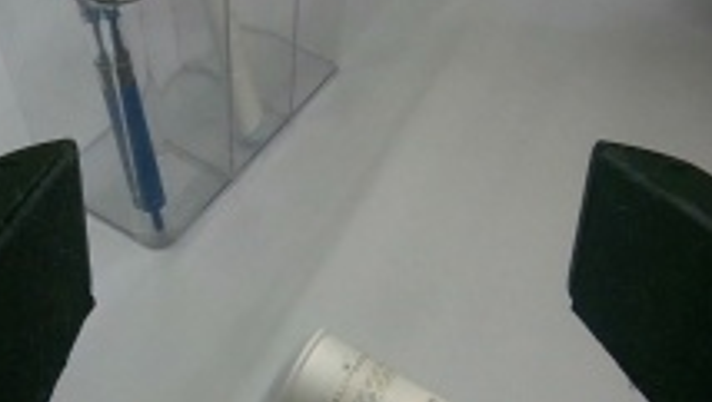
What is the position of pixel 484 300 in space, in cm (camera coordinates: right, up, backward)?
(4.3, -3.4, -25.1)

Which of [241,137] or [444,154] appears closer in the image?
[241,137]

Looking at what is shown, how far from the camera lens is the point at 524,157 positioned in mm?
298

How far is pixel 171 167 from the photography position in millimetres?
228

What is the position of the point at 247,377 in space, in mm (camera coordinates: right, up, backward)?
(-34, -55, -223)

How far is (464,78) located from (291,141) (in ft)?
0.286

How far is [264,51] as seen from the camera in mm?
248

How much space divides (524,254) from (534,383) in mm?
51

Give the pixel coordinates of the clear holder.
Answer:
[241, 4]

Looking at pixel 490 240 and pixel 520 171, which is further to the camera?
pixel 520 171

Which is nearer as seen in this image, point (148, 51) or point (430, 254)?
point (148, 51)

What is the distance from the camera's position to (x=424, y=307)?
0.246 m

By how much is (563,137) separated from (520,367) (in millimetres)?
112

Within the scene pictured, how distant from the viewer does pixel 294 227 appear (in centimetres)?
26.4

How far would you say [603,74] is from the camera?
33.8 cm

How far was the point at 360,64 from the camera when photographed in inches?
12.92

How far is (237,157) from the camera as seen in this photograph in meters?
0.269
